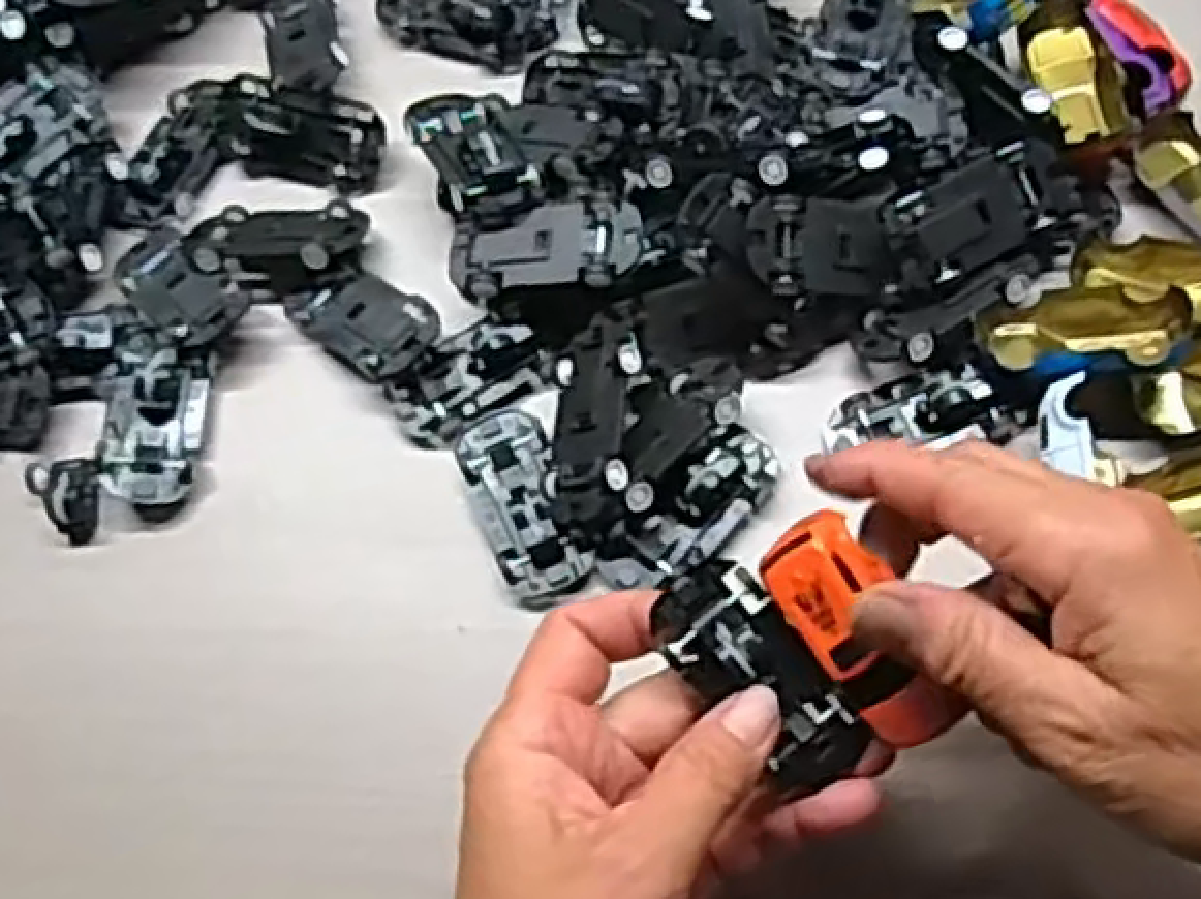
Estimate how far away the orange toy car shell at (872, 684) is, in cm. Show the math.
Opposite edges: (790, 528), (945, 733)
Real size ≈ 6.5 cm
Size in the image = √((945 − 790)² + (733 − 528)²) = 257 px
Focal length ≈ 1280 px
Depth = focal length × real size ÷ size in the image = 1280 × 6.5 ÷ 257 = 32.4 cm
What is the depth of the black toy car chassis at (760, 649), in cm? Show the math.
Opposite edges: (680, 576), (836, 784)
Real size ≈ 6.7 cm
Size in the image = √((836 − 680)² + (784 − 576)²) = 260 px
Depth = focal length × real size ÷ size in the image = 1280 × 6.7 ÷ 260 = 33.0 cm
